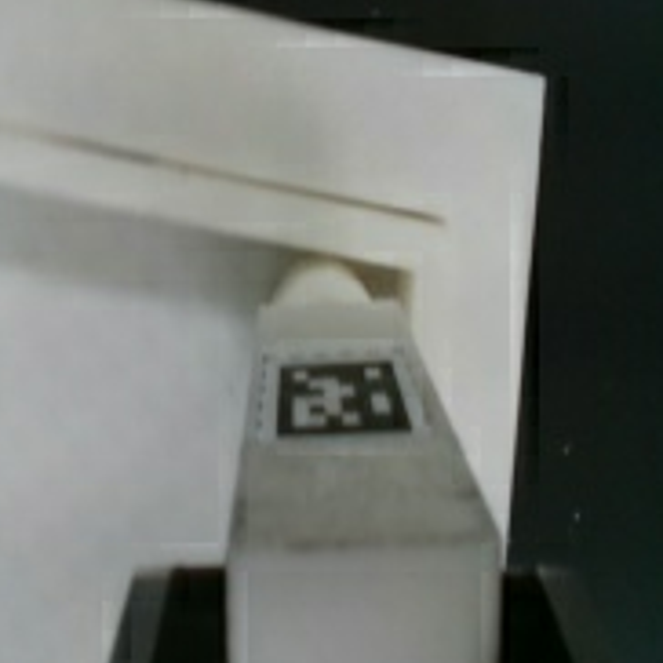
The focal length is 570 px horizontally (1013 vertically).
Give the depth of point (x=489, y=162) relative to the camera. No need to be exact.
roughly 14 cm
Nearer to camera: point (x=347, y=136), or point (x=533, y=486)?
point (x=347, y=136)
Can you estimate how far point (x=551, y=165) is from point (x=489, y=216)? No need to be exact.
roughly 4 cm
